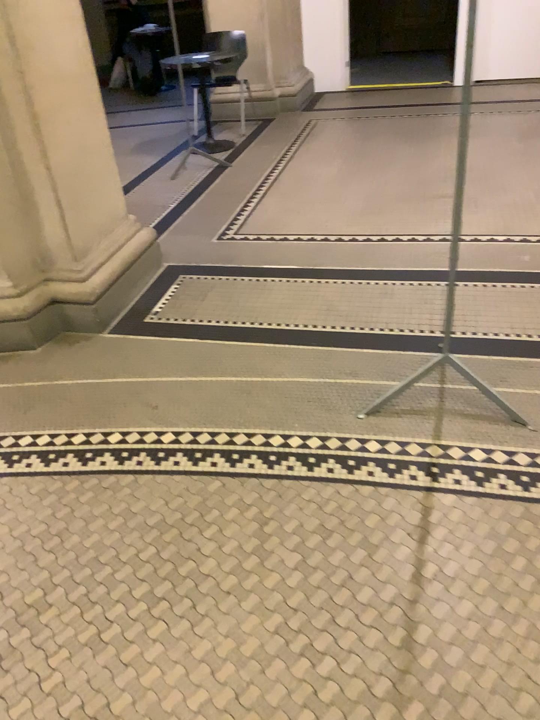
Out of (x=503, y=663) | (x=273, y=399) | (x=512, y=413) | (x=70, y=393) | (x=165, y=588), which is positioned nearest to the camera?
(x=503, y=663)

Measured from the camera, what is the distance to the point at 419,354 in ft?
7.46

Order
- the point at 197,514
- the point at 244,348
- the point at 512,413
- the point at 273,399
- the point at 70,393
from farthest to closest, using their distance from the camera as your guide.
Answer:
the point at 244,348 → the point at 70,393 → the point at 273,399 → the point at 512,413 → the point at 197,514

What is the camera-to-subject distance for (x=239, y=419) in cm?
205

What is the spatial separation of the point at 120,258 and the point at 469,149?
120 inches

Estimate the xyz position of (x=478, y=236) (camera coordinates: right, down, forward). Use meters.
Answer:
(1.10, -0.61, 3.14)

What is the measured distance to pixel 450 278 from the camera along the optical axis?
2.79 meters

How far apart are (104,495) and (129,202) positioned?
2757 millimetres

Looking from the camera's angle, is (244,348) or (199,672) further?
(244,348)

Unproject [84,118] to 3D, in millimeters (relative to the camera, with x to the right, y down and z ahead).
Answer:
(-785, -996, 2541)

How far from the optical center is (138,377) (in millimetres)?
2328

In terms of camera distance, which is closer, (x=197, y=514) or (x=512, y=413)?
(x=197, y=514)

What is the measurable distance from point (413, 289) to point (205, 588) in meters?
1.72

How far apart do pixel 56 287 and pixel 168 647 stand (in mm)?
1666

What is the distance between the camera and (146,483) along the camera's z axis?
6.02 ft

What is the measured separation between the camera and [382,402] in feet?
6.72

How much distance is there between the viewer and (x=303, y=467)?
6.01 ft

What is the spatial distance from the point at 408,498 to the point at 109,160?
2.06m

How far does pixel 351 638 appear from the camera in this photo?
1.35 m

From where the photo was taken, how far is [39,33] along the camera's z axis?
7.43 ft

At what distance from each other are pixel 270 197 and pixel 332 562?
116 inches

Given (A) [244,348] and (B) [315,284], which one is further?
(B) [315,284]

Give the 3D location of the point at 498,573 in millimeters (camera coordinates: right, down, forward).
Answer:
(562, 543, 1464)
